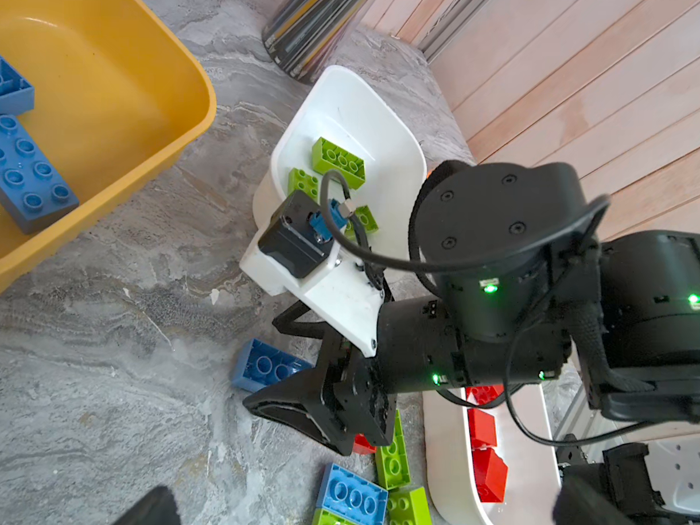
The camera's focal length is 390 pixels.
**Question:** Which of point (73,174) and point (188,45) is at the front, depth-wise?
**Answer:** Point (73,174).

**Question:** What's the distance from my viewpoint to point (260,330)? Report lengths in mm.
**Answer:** About 332 mm.

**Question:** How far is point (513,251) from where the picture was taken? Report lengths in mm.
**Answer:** About 147 mm.

